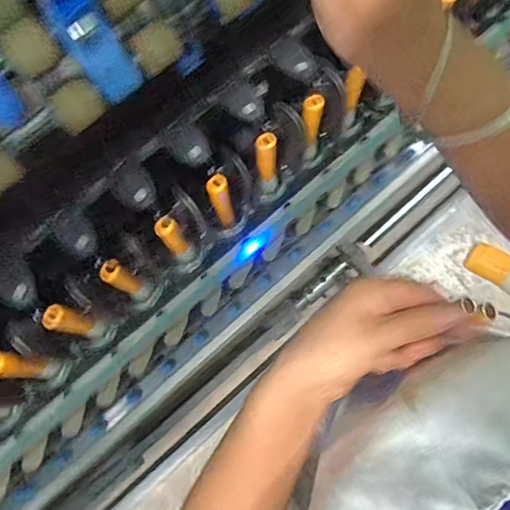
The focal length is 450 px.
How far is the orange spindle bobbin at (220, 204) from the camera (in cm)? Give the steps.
Endpoints: (215, 173), (227, 228)
Real span ≈ 6.5 cm
Span in pixels = sqrt((227 - 215)^2 + (228 - 173)^2) = 56 px
Depth = focal length * real span / span in pixels = 450 * 6.5 / 56 = 52.2 cm
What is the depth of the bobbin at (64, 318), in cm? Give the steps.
Endpoints: (41, 315), (93, 327)
Real span ≈ 5.7 cm
Span in pixels = sqrt((93 - 41)^2 + (327 - 315)^2) = 53 px
Depth = focal length * real span / span in pixels = 450 * 5.7 / 53 = 48.4 cm
